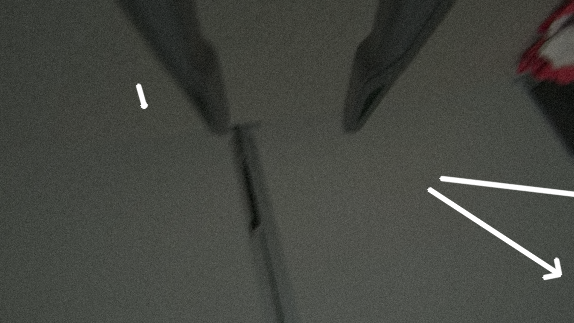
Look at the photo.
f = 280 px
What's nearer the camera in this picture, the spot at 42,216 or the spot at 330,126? The spot at 42,216
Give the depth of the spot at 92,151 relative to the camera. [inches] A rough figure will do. Around 26 inches
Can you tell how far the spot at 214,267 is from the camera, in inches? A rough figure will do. Around 25 inches
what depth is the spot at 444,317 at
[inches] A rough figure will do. Around 26 inches
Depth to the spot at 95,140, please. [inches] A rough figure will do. Around 16 inches
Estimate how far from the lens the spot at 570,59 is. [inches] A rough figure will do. Around 16 inches
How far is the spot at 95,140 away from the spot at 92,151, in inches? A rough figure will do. Around 13 inches
